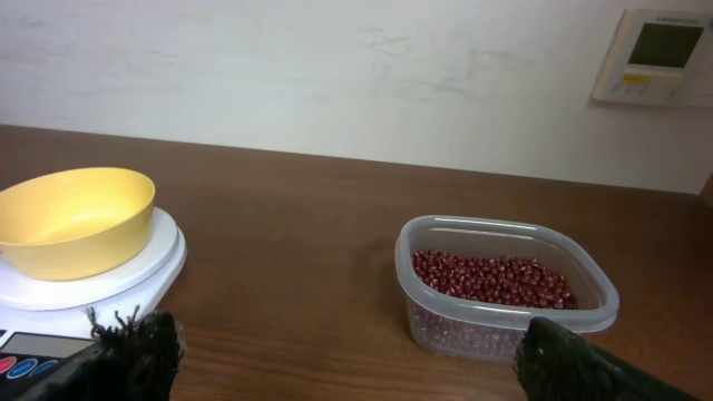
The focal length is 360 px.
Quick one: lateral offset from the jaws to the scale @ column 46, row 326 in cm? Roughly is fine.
Left by 22 centimeters.
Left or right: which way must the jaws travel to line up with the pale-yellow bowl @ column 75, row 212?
Left.
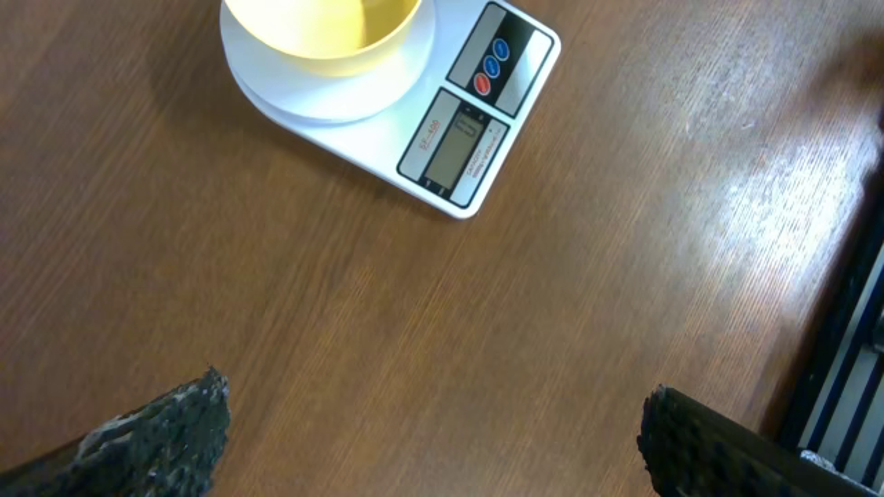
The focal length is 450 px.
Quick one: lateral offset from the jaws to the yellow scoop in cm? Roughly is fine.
Left by 7 centimeters.
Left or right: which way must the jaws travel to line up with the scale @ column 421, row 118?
Left.
